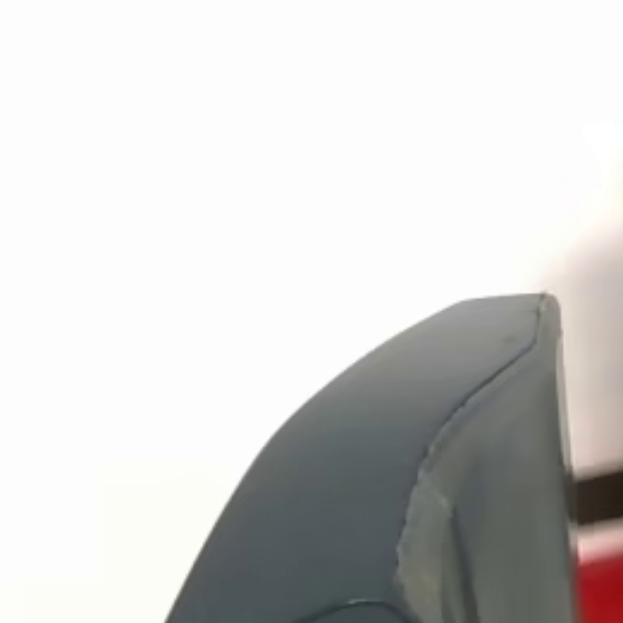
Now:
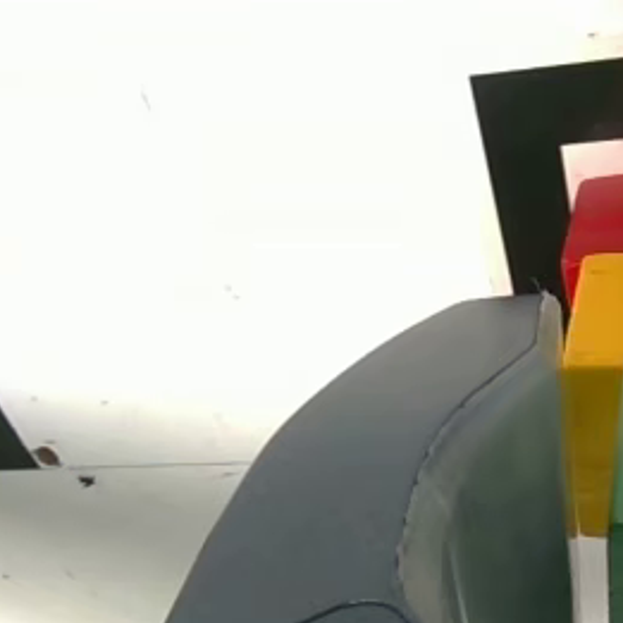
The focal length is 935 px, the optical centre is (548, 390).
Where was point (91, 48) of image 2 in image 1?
[111, 519]
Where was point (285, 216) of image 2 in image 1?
out of view
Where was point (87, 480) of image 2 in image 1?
out of view
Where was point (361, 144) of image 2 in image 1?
hidden
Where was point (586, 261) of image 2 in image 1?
out of view
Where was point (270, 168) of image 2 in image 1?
hidden
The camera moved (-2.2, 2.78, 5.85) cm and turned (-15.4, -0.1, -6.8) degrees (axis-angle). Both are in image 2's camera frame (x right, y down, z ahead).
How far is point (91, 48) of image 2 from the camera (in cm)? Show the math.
In image 1: (111, 519)
Lens distortion: small
With the camera's turn undone = (111, 519) rotated by (15.4, 0.1, 6.8) degrees = (113, 214)
Parallax in y = 214 - 48 = 166 px
Pixels from centre = 214 - 390 = -176 px
Depth = (focal length * move down - pixels from centre * move ahead) / parallax = (935 * 2.78 - (-176) * 5.85) / 166 = (2599.3 - (-1029.6)) / 166 = 3628.9 / 166 = 21.9 cm
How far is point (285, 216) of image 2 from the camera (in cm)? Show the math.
In image 1: out of view, so can't triangulate
Depth: about 23.5 cm
